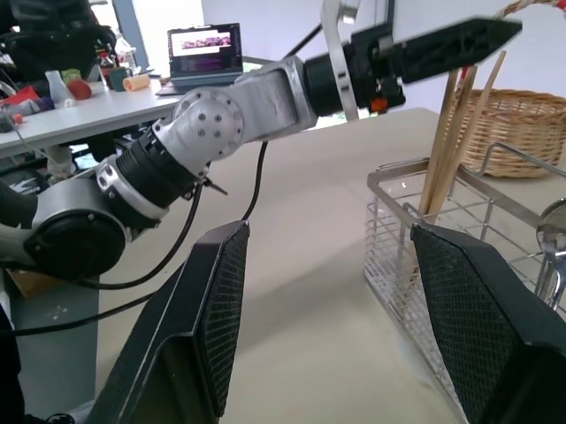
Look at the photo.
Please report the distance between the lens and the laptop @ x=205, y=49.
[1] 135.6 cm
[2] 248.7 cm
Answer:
1
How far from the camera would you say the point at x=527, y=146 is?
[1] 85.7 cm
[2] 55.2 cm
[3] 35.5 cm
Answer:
2
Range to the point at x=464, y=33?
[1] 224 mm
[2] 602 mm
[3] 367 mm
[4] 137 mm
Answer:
1
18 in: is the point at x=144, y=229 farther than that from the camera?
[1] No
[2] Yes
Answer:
1
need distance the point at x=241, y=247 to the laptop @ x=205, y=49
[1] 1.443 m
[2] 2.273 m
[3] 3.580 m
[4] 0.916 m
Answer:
1
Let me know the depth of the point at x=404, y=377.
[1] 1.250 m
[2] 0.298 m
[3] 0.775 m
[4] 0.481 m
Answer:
2
